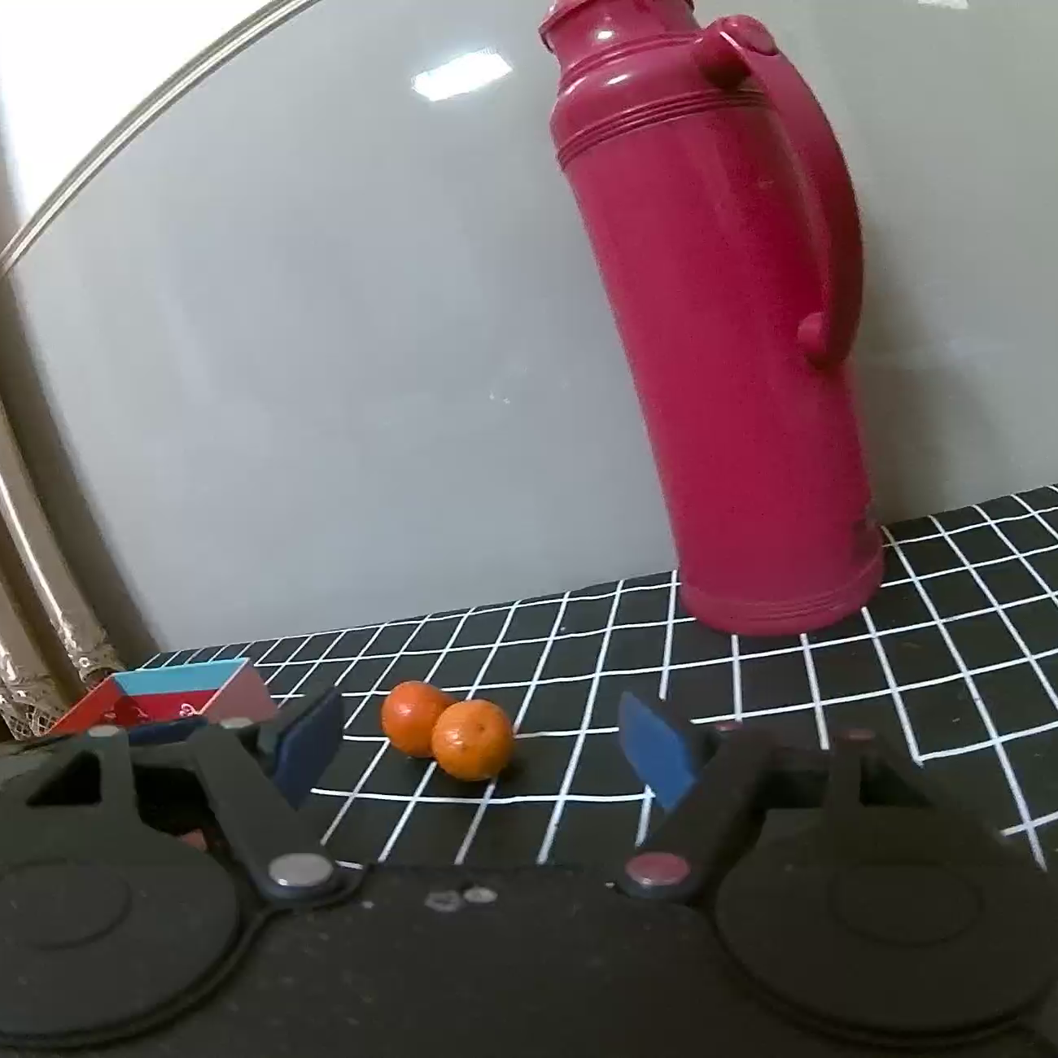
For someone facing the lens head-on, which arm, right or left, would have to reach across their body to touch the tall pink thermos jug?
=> Right
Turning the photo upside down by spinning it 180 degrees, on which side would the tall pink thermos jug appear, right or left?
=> Left
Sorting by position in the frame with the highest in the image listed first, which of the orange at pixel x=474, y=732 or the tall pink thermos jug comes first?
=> The tall pink thermos jug
